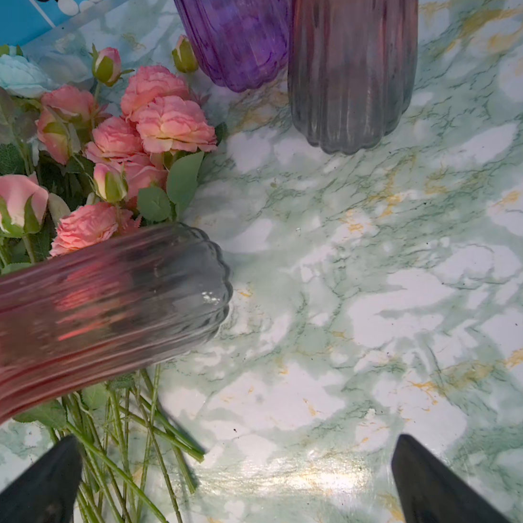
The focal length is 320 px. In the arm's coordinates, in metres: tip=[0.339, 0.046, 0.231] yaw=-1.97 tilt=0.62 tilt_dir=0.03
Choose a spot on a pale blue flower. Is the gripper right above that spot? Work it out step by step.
Pale blue flower: at (9, 74)
Where the gripper would land: (295, 350)
Gap right in the picture ~ -0.252 m
Gap up in the picture ~ 0.239 m
Picture right, in the arm's axes = (cos(yaw), sin(yaw)) = (cos(-1.97), sin(-1.97)) = (-0.389, -0.921)
Picture up, in the arm's axes = (-sin(yaw), cos(yaw)) = (0.921, -0.389)
Move = gap right * picture right + gap up * picture up = -0.252 * (-0.389, -0.921) + 0.239 * (0.921, -0.389) = (0.318, 0.139) m
Target = tip + move = (0.339, 0.046) + (0.318, 0.139) = (0.657, 0.185) m
Distance to move = sqrt(0.318**2 + 0.139**2) = 0.347 m
Lined up (within 0.02 m)? 0.347 >= 0.02, so no
